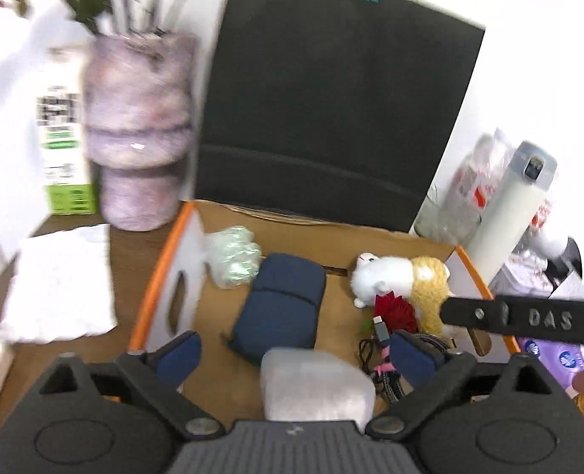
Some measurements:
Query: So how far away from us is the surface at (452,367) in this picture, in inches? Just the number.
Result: 3.2
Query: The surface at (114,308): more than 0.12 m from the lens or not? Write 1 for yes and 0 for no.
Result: 1
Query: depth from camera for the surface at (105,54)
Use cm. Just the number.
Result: 23.1
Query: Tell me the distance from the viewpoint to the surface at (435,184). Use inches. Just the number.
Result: 17.6
